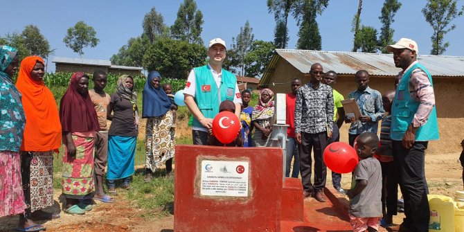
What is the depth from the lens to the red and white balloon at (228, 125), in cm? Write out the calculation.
Edges: (226, 110), (226, 144)
True size parallel to the image plane ≈ 31.6 cm
Size in the image = 144 - 110 = 34 px
Focal length ≈ 320 px
Distance from the camera = focal length * true size / size in the image = 320 * 31.6 / 34 = 297.4 cm
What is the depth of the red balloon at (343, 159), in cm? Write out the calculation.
Edges: (323, 157), (358, 157)
True size parallel to the image plane ≈ 33.6 cm
Size in the image = 358 - 323 = 35 px
Distance from the camera = focal length * true size / size in the image = 320 * 33.6 / 35 = 307.2 cm
